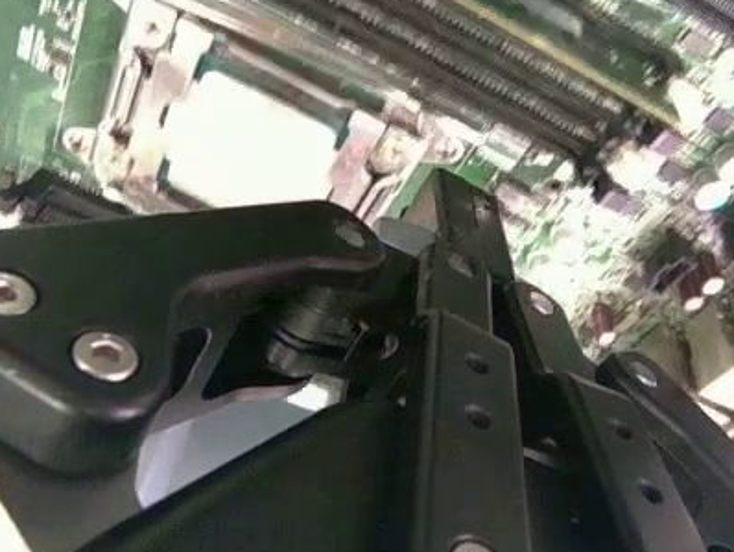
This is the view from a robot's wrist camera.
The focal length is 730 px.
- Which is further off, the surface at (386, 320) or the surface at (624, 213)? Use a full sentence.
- Of the surface at (386, 320) and the surface at (624, 213), the one with the larger depth is the surface at (624, 213).
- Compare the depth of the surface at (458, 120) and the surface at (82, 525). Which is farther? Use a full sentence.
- Of the surface at (458, 120) and the surface at (82, 525), the one farther from the camera is the surface at (458, 120).
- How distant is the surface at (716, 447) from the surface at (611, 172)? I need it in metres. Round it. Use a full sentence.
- A straight line from the surface at (611, 172) to the surface at (716, 447) would be 0.09 m long.
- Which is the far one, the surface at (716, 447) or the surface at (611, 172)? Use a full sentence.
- Depth comparison of the surface at (716, 447) and the surface at (611, 172): the farther is the surface at (611, 172).
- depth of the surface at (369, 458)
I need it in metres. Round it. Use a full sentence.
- Seen from the camera, the surface at (369, 458) lies at a depth of 0.08 m.
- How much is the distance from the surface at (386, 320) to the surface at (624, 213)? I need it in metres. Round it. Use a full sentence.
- The distance from the surface at (386, 320) to the surface at (624, 213) is 0.12 m.
